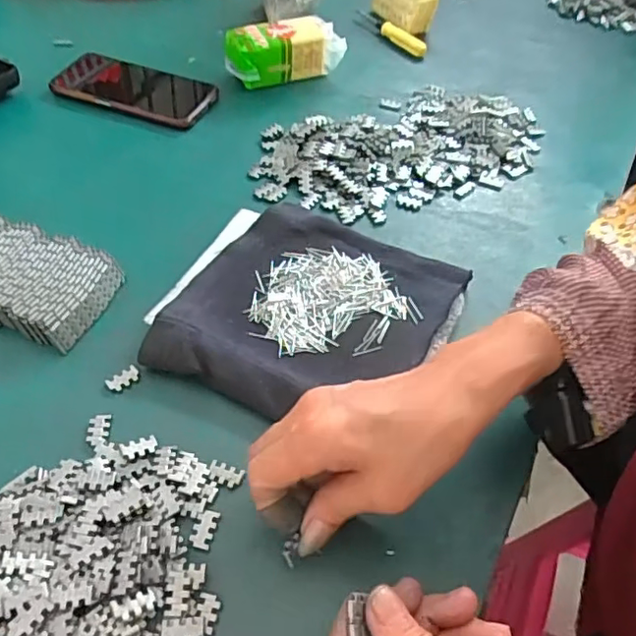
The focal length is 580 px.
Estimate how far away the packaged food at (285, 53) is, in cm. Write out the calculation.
Edge pixels: (225, 62), (346, 42)
Physical span parallel to the image plane ≈ 13.0 cm
Span in pixels = sqrt((346 - 225)^2 + (62 - 42)^2) = 123 px
Depth = focal length * physical span / span in pixels = 580 * 13.0 / 123 = 61.3 cm
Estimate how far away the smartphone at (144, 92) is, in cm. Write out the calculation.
Edge pixels: (59, 73), (208, 111)
Physical span parallel to the image plane ≈ 15.8 cm
Span in pixels = sqrt((208 - 59)^2 + (111 - 73)^2) = 154 px
Depth = focal length * physical span / span in pixels = 580 * 15.8 / 154 = 59.5 cm
